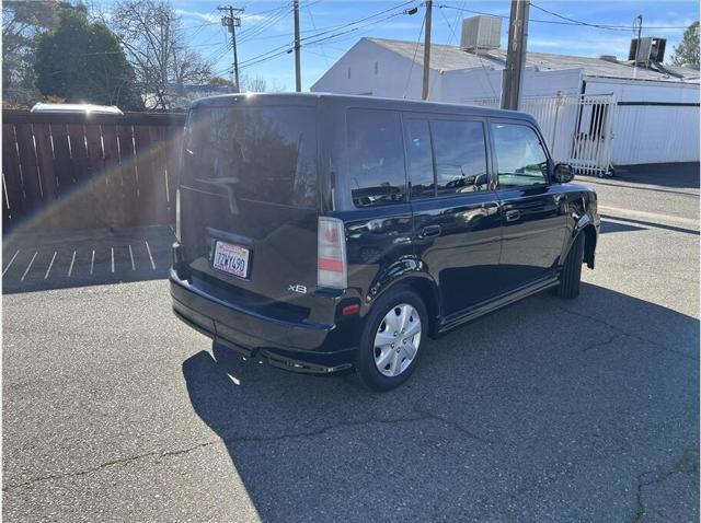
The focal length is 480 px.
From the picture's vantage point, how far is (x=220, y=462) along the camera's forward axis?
2.54 metres

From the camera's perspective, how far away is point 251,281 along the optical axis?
299cm

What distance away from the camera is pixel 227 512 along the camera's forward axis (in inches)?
87.0

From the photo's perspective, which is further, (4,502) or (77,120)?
(77,120)

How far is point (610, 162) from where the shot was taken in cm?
1576

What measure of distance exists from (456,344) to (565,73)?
15.9m

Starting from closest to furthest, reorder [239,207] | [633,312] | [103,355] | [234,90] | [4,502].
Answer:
[4,502]
[239,207]
[103,355]
[633,312]
[234,90]

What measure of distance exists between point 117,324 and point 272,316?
2.13m

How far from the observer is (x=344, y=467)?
2539 millimetres

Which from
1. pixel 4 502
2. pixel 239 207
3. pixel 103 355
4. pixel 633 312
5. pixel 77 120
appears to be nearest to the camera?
pixel 4 502

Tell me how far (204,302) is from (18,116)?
19.0 feet

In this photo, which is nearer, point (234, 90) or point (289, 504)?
point (289, 504)

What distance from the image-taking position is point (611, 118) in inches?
575

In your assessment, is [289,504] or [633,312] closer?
[289,504]

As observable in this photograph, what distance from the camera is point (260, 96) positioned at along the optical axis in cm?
295

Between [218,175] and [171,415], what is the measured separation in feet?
5.10

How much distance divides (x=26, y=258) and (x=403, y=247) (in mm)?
5359

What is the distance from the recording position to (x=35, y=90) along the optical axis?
26.6 meters

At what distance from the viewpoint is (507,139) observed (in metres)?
4.03

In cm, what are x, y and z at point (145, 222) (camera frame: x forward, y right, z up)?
(789, -340, 64)

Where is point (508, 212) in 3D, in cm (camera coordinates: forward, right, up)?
(392, 130, 40)

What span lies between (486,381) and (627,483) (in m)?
1.10

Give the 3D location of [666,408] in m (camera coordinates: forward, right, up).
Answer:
(3.16, 2.10, -0.98)
